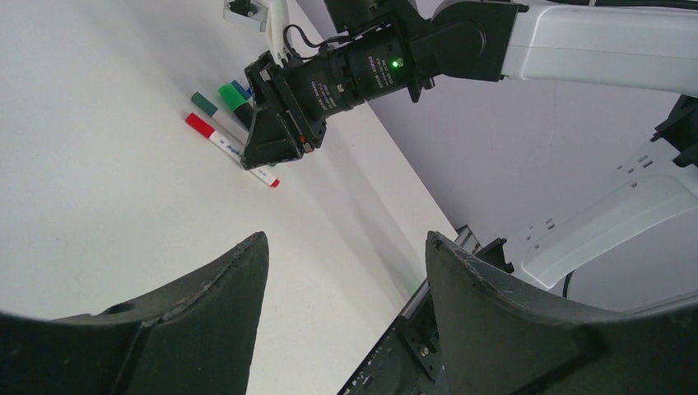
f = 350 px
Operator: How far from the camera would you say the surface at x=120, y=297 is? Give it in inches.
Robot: about 10 in
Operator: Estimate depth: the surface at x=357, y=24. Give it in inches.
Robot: about 12 in
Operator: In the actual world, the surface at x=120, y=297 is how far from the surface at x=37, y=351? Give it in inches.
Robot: about 10 in
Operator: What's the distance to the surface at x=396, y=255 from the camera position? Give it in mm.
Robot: about 536 mm
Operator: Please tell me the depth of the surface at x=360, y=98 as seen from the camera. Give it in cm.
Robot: about 33 cm
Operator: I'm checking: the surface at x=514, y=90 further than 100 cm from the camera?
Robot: no
